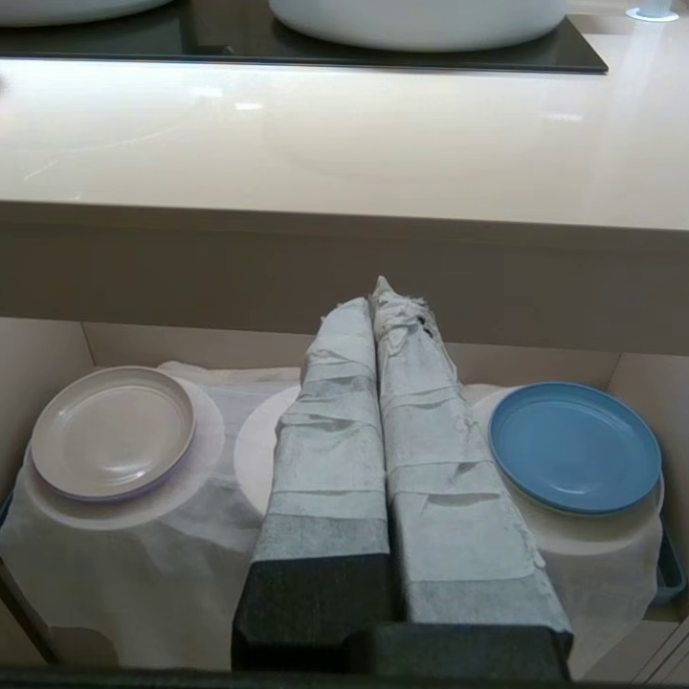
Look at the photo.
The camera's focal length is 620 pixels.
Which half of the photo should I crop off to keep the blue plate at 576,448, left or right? left
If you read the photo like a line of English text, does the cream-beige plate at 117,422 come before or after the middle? before
